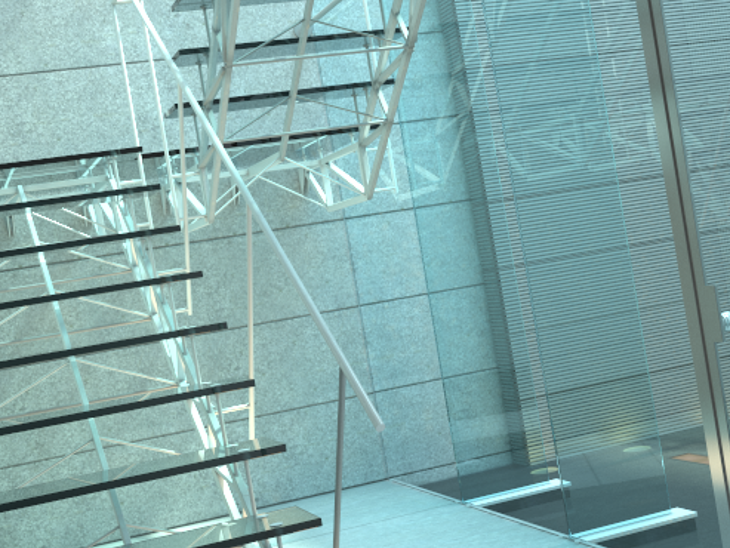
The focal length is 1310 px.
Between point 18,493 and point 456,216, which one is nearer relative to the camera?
point 18,493

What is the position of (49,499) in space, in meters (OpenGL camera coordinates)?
(-0.74, -0.53, -3.13)

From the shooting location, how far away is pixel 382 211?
548 centimetres

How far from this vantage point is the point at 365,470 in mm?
5992

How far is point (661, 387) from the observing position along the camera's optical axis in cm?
352

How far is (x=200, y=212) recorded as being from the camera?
4.98 meters

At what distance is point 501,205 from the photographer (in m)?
4.33

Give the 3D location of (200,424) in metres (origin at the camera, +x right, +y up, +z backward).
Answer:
(-0.48, -0.44, -3.88)

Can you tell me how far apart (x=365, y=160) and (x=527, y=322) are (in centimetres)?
113

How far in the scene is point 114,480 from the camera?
125 inches

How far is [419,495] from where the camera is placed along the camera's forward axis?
549 centimetres

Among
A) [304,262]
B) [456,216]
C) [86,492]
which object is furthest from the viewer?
[304,262]

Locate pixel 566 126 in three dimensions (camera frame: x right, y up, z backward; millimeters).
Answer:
(587, 429, -3804)

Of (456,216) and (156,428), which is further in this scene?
(156,428)

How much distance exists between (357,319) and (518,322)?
176 cm

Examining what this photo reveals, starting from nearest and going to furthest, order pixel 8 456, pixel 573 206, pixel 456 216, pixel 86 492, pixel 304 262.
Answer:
pixel 86 492 → pixel 573 206 → pixel 456 216 → pixel 8 456 → pixel 304 262

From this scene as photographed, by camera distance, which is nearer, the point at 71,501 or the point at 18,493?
the point at 18,493

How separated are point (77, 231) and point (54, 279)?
40 centimetres

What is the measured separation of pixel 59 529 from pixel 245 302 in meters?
1.24

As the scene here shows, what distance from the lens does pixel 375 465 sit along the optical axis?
6.01 metres

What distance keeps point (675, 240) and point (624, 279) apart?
0.33 metres

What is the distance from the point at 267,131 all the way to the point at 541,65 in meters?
2.24

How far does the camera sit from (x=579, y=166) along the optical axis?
3765mm
